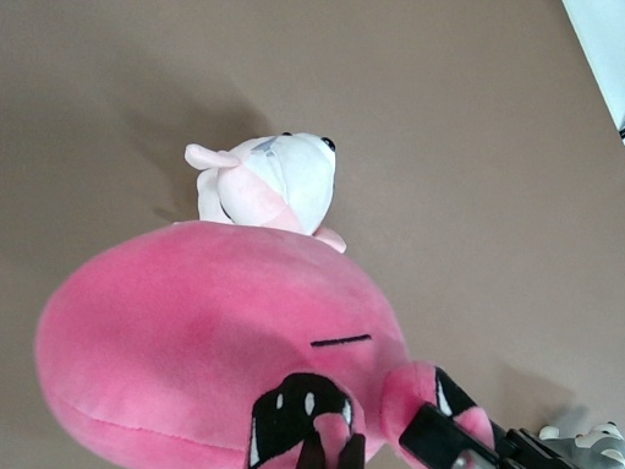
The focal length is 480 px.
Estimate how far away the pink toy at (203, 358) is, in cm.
20.7
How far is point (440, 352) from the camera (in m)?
0.748
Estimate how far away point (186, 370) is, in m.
0.203
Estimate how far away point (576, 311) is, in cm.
83.0
